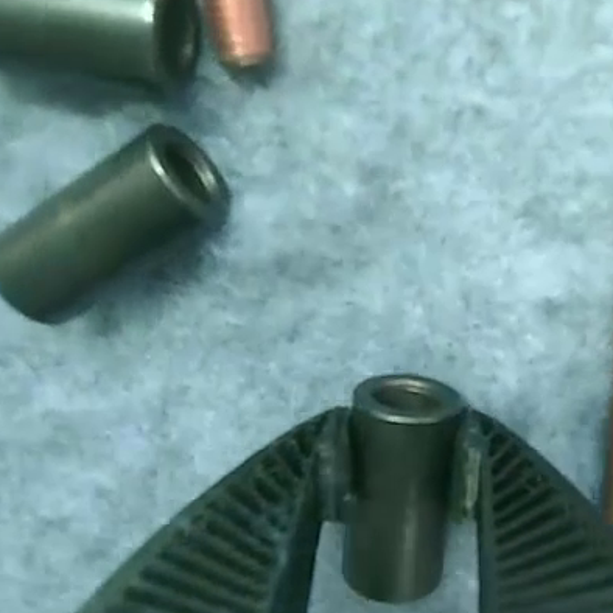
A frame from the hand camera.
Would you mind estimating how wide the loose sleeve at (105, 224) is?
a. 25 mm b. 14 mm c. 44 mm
b
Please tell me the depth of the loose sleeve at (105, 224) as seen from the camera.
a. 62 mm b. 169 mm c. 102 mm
c
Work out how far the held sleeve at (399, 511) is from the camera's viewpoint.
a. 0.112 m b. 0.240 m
a
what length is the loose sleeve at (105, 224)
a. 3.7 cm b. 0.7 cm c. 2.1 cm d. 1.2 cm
a
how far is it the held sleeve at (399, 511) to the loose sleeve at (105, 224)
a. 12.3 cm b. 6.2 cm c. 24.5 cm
b
